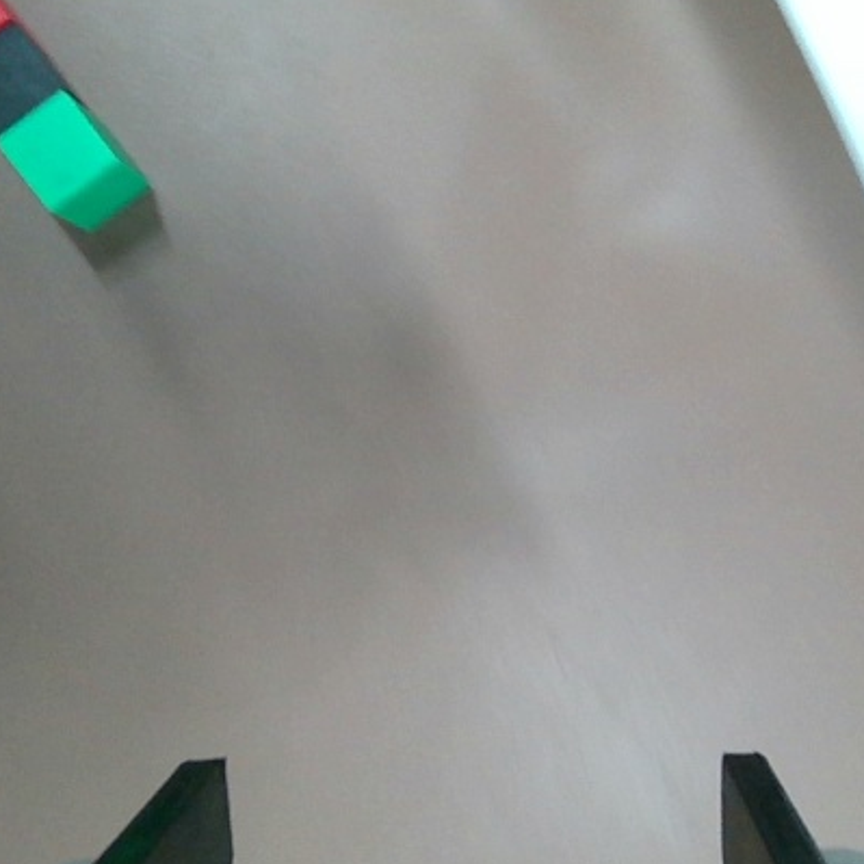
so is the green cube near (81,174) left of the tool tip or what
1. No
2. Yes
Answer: 2
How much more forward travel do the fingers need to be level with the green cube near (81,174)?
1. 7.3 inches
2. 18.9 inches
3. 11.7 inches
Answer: 1
